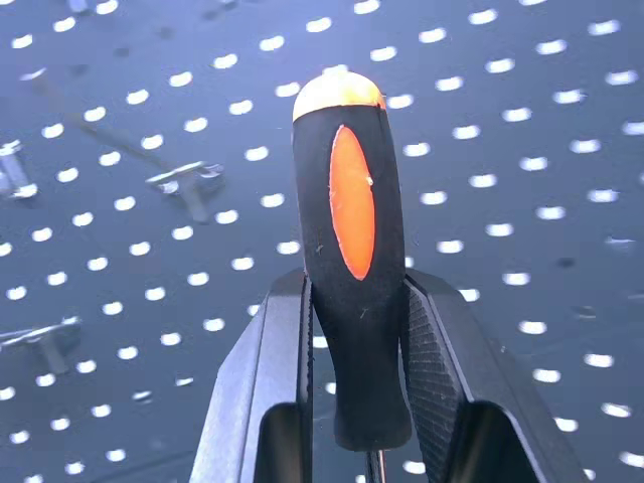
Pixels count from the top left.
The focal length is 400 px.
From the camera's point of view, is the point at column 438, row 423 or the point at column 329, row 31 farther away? The point at column 329, row 31 sits farther back.
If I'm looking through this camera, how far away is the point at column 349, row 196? The depth is 8 centimetres.
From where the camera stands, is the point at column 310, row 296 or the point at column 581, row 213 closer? That's the point at column 310, row 296.
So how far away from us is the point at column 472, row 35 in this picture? 16 centimetres or so.
